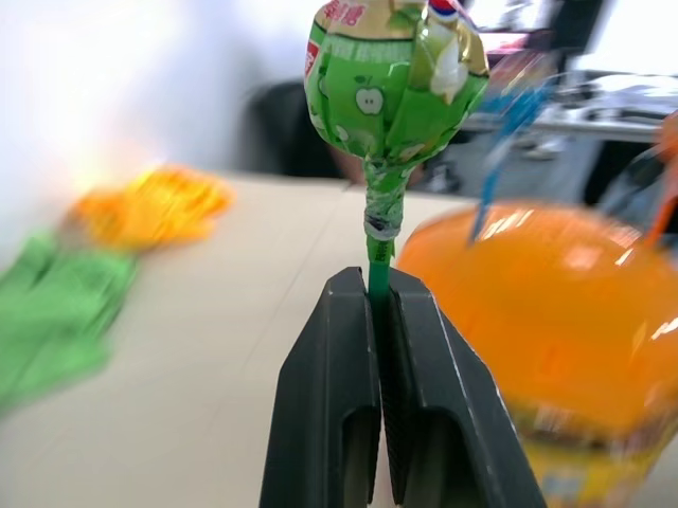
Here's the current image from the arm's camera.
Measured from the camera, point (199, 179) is 74 centimeters away.
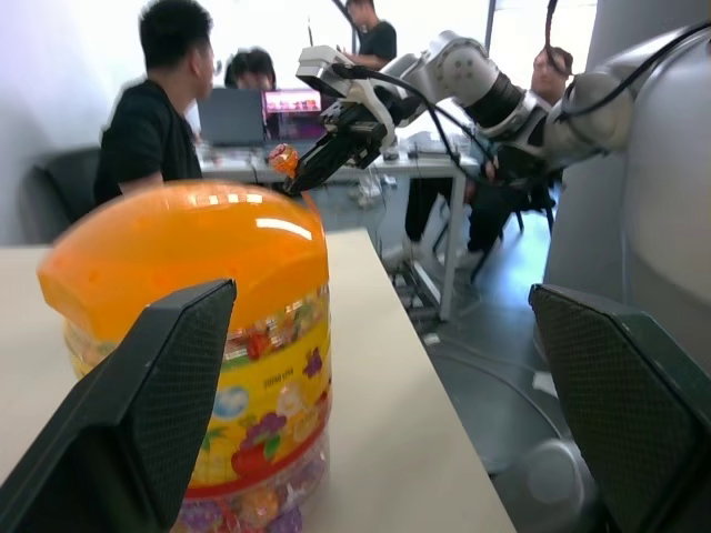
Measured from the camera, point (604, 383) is 7 centimeters away.
